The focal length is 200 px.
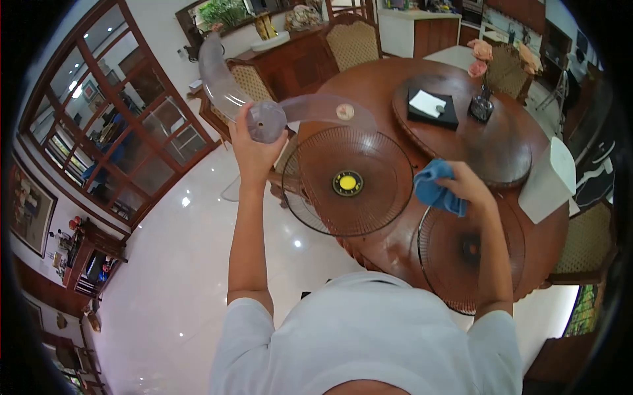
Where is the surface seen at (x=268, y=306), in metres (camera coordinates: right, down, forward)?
(-0.100, 0.214, 0.355)

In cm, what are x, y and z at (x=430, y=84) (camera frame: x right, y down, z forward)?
(59.3, -61.4, 83.6)

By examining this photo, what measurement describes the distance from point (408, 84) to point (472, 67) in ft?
1.279

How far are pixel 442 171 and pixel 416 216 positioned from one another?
0.327 meters

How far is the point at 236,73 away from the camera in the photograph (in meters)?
0.913

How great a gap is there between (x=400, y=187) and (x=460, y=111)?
19.59 inches

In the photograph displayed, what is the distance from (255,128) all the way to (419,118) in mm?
680

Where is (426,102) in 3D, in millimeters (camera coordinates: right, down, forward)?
(457, -415, 710)

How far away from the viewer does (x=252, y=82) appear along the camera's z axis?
1.019 meters

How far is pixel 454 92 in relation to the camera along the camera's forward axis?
77.3 centimetres

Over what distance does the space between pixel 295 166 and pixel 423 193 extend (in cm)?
53.2

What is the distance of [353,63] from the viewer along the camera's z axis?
1.291 m

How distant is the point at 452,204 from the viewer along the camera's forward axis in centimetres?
34.3

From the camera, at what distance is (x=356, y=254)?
0.612 meters

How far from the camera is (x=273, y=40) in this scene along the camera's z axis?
1550mm

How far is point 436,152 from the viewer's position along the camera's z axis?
0.629 metres

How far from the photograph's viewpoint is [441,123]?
2.214 ft
